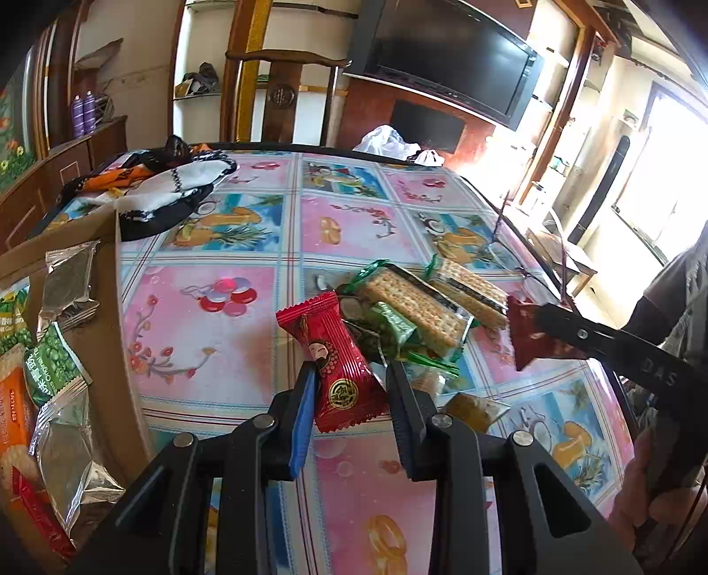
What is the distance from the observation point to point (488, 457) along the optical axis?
0.206ft

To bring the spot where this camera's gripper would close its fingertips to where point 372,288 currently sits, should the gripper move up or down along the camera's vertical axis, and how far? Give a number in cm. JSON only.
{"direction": "up", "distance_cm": 4.2}

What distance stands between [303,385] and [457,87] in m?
1.72

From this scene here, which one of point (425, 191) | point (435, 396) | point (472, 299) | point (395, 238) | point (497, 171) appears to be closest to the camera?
point (435, 396)

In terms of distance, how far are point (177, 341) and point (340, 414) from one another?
0.437 ft

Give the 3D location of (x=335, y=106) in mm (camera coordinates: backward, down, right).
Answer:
(-1216, -1040, -92)

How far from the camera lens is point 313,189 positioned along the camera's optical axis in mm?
353

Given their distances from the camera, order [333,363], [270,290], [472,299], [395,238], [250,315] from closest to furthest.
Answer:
[333,363] → [250,315] → [270,290] → [472,299] → [395,238]

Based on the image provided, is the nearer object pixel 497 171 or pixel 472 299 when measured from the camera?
pixel 472 299

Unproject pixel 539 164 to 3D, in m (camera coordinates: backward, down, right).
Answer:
(-1.657, -1.105, 1.541)

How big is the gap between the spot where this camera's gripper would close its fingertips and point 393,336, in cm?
5.0

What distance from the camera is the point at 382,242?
0.30 metres

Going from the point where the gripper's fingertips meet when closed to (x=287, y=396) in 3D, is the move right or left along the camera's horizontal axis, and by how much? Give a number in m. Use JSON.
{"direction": "left", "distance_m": 0.024}

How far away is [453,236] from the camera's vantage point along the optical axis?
0.35 metres

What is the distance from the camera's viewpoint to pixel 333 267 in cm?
25.0

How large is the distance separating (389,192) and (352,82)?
3.981 feet

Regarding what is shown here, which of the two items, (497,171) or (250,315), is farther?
(497,171)

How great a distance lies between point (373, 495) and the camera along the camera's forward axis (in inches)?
4.96

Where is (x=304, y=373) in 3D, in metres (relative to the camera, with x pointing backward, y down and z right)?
(-0.107, 0.031, -0.020)

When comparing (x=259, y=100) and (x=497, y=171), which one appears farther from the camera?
(x=497, y=171)

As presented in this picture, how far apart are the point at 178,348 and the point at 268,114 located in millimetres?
965

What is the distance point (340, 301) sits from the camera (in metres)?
0.22

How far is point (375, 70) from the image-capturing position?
100.2 cm

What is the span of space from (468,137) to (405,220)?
1680 millimetres

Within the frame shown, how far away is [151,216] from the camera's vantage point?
224 mm

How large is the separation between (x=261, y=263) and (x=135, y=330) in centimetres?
12.6

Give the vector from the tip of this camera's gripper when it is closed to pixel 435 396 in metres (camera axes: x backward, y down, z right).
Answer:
(-0.029, 0.028, 0.053)
